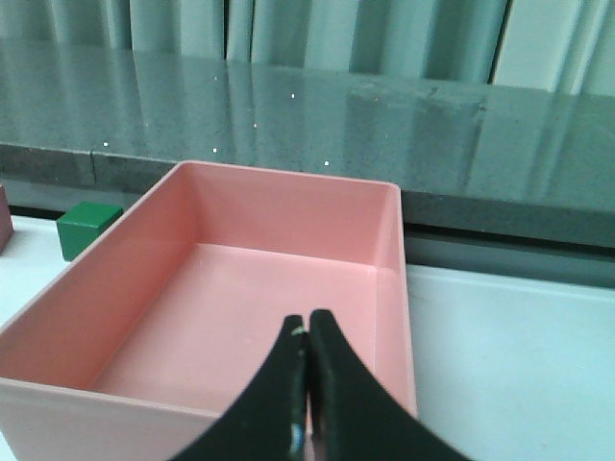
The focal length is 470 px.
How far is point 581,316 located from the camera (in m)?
0.49

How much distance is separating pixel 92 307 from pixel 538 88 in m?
1.03

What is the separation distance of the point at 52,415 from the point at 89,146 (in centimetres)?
37.6

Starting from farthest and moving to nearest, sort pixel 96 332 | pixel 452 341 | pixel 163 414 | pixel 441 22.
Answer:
pixel 441 22
pixel 452 341
pixel 96 332
pixel 163 414

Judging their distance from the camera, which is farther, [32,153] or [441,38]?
[441,38]

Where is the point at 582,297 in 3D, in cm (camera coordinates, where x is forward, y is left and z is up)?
(52.0, -30.3, -8.5)

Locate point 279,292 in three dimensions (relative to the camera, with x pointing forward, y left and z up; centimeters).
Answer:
(48.3, 2.6, -7.5)

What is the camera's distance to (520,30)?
1.01 meters

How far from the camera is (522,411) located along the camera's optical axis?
1.231ft

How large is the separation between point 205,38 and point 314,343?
1111 mm

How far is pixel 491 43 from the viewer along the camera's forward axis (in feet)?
3.41

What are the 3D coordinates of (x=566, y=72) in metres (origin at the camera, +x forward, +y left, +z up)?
(1.022, -0.561, 0.314)

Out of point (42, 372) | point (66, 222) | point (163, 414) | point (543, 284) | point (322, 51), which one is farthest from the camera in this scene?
point (322, 51)

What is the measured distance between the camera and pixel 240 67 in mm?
1042

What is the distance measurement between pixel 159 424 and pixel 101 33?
1.15 meters

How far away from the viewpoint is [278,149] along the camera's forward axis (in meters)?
0.60

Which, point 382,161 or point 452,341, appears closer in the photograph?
point 452,341

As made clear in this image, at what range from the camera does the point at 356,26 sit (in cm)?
103.8

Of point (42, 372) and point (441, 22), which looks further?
point (441, 22)

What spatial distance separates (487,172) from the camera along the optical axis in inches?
22.52

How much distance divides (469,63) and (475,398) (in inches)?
34.62

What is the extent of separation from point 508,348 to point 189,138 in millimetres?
437

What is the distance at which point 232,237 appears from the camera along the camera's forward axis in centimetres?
54.8
